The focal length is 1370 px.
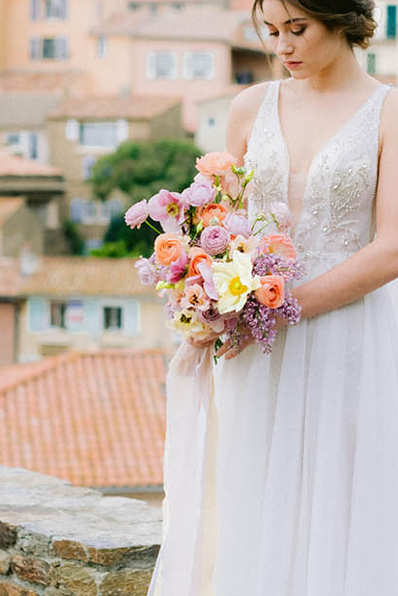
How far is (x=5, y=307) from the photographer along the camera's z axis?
4499 centimetres

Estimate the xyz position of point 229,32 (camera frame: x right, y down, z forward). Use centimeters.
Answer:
(127, -1119, 5746)

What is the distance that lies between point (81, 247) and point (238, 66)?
41.4 ft

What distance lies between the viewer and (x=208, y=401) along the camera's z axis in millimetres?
3053

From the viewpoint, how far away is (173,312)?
2854mm

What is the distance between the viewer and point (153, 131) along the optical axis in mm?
54403

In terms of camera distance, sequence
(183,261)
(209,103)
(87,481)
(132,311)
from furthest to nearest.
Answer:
(209,103) → (132,311) → (87,481) → (183,261)

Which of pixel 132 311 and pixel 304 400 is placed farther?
pixel 132 311

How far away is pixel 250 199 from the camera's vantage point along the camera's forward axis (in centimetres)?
302

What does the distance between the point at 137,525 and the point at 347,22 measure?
1.83 m

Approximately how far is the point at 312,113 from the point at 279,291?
0.48m

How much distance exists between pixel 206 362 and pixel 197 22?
5723 cm

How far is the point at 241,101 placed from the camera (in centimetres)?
316

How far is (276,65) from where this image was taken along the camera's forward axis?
9.95 feet

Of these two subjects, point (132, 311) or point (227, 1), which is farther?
point (227, 1)

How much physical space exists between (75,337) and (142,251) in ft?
16.7

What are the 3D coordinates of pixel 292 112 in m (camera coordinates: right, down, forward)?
(0.21, -0.41, 3.04)

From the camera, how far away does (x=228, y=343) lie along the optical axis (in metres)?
2.86

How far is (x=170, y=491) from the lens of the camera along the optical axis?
310 cm

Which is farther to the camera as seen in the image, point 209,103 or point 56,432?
point 209,103

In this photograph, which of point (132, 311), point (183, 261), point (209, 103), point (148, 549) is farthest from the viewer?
point (209, 103)

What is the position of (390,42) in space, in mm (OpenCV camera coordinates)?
(7937, -10606, 56296)

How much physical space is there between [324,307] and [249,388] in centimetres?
26
